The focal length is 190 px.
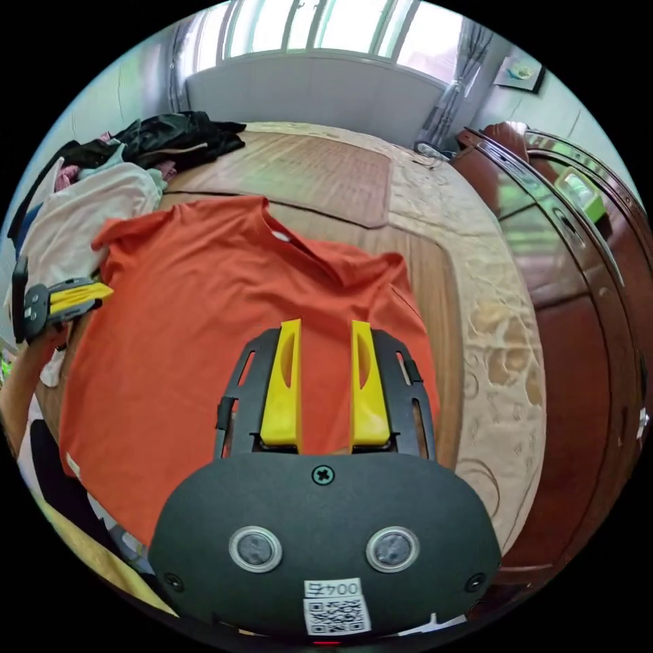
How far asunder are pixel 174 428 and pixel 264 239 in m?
0.350

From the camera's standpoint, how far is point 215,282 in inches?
11.02

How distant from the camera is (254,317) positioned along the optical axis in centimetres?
27.0

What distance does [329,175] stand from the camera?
46.1 centimetres

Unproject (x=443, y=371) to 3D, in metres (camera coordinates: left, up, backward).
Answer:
(-0.201, -0.069, -0.290)

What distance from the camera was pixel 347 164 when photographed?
1.695ft

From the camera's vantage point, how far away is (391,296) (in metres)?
0.289

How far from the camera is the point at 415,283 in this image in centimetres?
35.4

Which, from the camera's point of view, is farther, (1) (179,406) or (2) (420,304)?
(2) (420,304)

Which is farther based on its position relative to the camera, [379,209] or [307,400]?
[379,209]

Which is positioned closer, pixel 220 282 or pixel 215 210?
pixel 220 282

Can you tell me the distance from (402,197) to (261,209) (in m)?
0.430

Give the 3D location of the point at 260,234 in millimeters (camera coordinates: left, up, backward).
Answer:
(131, 187, -322)

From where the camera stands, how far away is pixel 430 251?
0.397 m

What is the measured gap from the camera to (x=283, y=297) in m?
0.290

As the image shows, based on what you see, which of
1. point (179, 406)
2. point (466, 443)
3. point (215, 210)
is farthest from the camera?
point (215, 210)

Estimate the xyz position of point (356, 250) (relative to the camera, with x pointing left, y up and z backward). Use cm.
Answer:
(-5.4, 15.7, -34.4)

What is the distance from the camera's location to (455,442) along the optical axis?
24.5 cm

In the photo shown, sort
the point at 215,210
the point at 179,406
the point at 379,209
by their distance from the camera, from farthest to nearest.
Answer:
the point at 379,209, the point at 215,210, the point at 179,406

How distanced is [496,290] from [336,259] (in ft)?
1.265

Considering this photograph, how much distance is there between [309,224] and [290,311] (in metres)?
0.212

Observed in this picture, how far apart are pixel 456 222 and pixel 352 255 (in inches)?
16.44

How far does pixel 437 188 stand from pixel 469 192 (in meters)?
0.143
